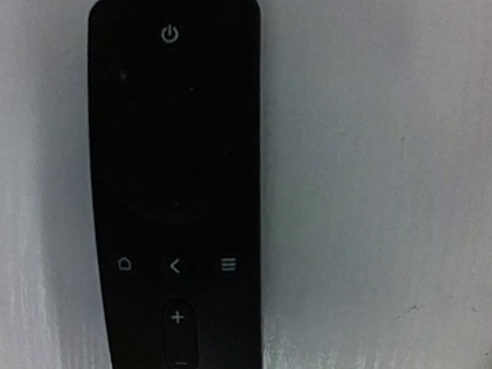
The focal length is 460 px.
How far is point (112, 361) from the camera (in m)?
0.109
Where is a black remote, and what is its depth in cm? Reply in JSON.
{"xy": [175, 58], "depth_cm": 9.3}
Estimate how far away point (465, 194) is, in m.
0.113
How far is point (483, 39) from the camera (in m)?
0.105
